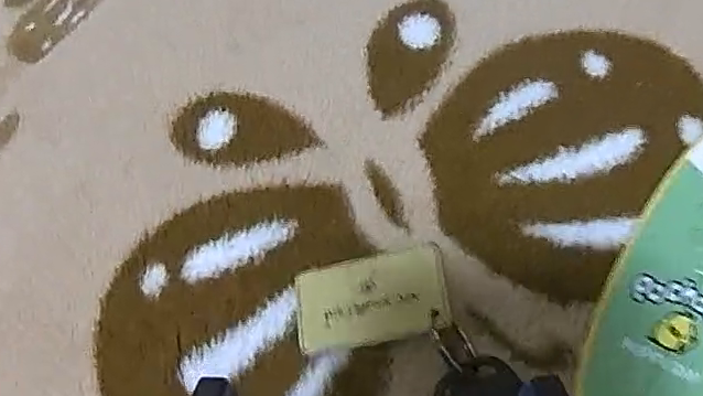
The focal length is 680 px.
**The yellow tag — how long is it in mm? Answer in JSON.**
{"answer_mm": 49}

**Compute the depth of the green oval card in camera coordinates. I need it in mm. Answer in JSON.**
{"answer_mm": 196}

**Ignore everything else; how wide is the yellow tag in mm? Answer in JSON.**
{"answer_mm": 29}

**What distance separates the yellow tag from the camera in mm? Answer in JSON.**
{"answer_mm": 224}

